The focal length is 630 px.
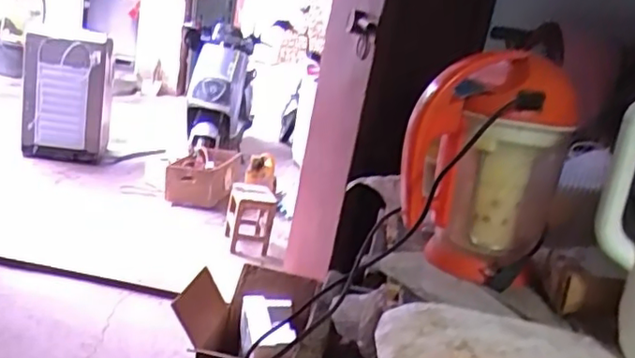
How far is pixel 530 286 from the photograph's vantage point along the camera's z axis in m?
0.806

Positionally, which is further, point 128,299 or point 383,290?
point 128,299

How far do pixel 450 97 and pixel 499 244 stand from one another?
0.217 meters

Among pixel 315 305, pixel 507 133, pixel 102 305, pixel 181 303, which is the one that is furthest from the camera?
pixel 102 305

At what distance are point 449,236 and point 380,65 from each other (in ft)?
3.074

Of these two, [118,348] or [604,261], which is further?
[118,348]

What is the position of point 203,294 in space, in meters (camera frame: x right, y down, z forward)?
(-0.272, 0.276, 1.495)

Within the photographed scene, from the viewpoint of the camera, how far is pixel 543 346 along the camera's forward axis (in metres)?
0.647

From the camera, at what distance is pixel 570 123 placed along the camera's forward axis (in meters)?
0.793

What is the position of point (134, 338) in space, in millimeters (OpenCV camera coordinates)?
(-587, 512, 2007)

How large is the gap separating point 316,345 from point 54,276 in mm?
1733

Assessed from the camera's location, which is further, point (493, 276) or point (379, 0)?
point (379, 0)

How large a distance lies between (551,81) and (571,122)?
0.074 meters

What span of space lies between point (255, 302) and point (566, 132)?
950mm

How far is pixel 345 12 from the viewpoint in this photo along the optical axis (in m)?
1.761

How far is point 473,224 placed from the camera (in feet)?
2.764

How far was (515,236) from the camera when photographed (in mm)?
862

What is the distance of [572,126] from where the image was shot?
794mm

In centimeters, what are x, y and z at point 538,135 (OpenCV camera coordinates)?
(27.6, -5.4, 78.3)

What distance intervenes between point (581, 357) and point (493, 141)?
27.9cm

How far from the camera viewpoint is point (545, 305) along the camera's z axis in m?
0.768

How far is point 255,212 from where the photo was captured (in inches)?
115.93

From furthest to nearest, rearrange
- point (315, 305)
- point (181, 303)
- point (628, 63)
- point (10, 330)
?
1. point (10, 330)
2. point (628, 63)
3. point (181, 303)
4. point (315, 305)
